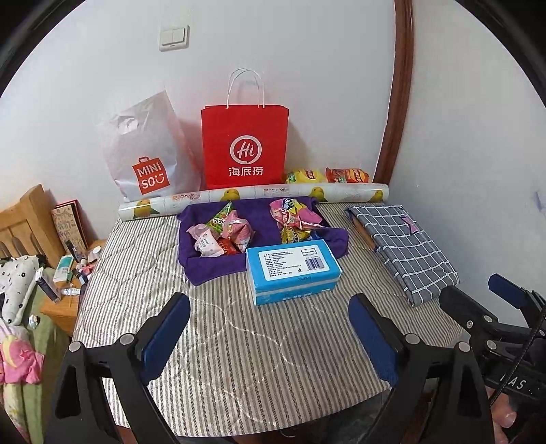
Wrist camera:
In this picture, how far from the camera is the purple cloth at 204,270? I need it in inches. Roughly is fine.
The purple cloth at 204,270 sits about 15 in away.
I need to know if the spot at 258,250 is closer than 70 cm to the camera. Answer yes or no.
yes
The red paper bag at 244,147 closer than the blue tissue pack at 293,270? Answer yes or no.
no
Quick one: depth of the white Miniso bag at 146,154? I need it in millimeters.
Maybe 432 mm.
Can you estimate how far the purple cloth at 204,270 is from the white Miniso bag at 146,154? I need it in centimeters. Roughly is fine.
Around 33 cm.
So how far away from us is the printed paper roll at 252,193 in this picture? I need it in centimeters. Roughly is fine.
The printed paper roll at 252,193 sits about 55 cm away.
